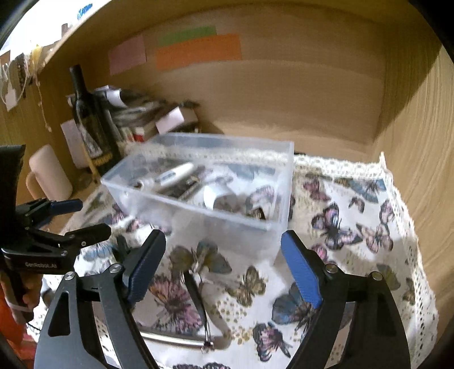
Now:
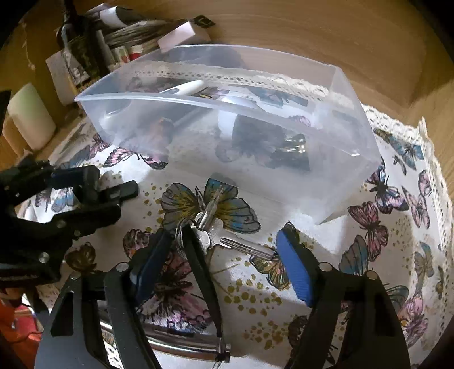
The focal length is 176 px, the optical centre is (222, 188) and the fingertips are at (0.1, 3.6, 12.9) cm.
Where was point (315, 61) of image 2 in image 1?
[274, 141]
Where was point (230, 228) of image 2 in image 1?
[213, 271]
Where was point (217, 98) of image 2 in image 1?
[204, 179]
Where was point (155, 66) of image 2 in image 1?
[156, 147]
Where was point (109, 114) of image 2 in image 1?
[126, 194]
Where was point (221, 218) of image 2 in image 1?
[207, 265]
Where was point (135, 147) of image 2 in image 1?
[148, 218]
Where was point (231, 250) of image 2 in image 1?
[213, 284]
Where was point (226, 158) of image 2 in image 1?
[211, 227]
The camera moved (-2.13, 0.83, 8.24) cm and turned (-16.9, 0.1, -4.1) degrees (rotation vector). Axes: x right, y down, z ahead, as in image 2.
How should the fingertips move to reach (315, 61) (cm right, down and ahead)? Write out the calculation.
In image 1: (274, 141)
Lens distortion: too large to triangulate
Depth by eye ≈ 14.0 cm
Right of the camera ≈ 10.5 cm
Down from the camera ≈ -14.5 cm
Offset = (right, down, depth) - fingertips = (10.5, -14.5, 14.0) - (0.1, 3.6, 12.9) = (10.4, -18.1, 1.1) cm
Would the fingertips close on that exact spot? no
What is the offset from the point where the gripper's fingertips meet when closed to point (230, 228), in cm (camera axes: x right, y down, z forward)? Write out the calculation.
In image 1: (213, 271)
Lens distortion: too large to triangulate
Depth by eye ≈ 12.1 cm
Right of the camera = (x - centre x) × depth / focal length = (230 - 222) × 12.1 / 176 = 0.5 cm
Down from the camera = (y - centre y) × depth / focal length = (228 - 188) × 12.1 / 176 = 2.8 cm
Offset = (right, down, depth) - fingertips = (0.5, 2.8, 12.1) - (0.1, 3.6, 12.9) = (0.4, -0.8, -0.8) cm
Would the fingertips close on that exact spot? maybe
